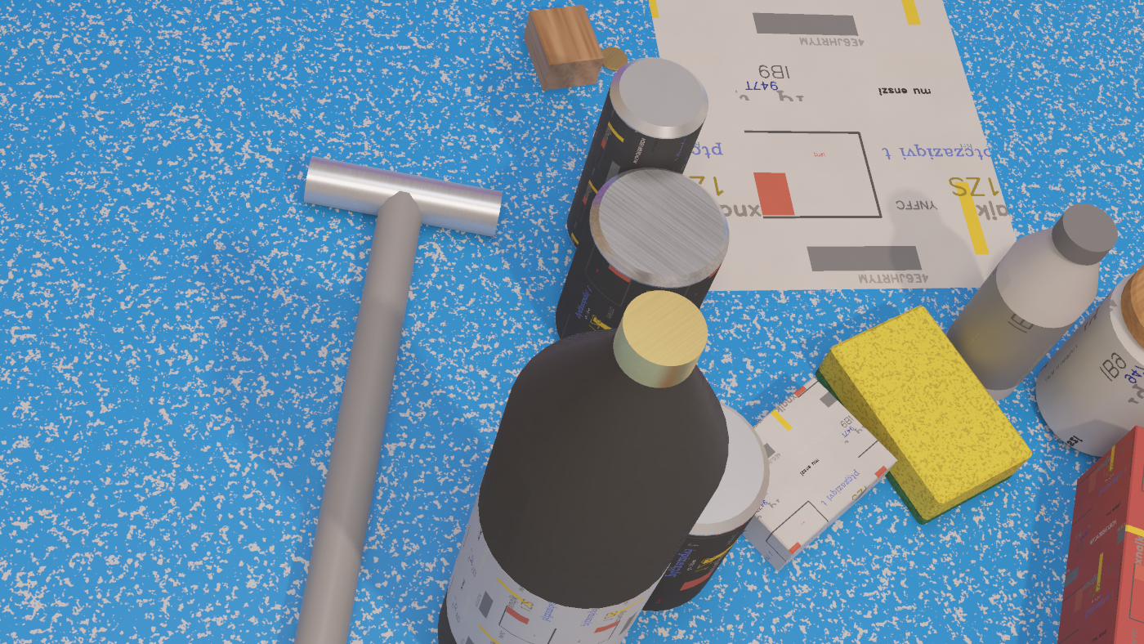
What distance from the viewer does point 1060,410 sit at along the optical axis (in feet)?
2.99

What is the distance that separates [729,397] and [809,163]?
0.18 m

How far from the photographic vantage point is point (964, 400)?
0.89 m

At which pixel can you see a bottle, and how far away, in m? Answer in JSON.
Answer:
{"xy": [1033, 298], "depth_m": 0.845}

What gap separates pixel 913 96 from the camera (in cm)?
104.4

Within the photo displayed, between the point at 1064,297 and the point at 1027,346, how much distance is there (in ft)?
0.15

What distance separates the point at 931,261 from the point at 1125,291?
0.489ft

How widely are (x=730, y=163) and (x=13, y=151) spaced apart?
42.3 cm

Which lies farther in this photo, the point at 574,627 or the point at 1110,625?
the point at 1110,625

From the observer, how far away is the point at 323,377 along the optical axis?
862 millimetres

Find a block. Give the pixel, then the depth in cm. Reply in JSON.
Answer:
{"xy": [563, 47], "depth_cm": 97.5}

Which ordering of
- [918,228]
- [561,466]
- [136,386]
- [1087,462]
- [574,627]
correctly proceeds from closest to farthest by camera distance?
[561,466]
[574,627]
[136,386]
[1087,462]
[918,228]

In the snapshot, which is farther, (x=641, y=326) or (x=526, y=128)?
(x=526, y=128)

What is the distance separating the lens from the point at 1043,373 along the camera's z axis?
3.054ft

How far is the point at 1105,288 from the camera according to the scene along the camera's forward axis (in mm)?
992

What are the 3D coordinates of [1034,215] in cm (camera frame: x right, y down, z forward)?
(29.3, -6.8, 101.2)

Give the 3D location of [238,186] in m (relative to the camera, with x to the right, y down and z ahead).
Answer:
(-0.191, -0.078, 0.913)

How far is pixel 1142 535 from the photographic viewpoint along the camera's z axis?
82.1cm

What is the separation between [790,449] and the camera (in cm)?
86.1
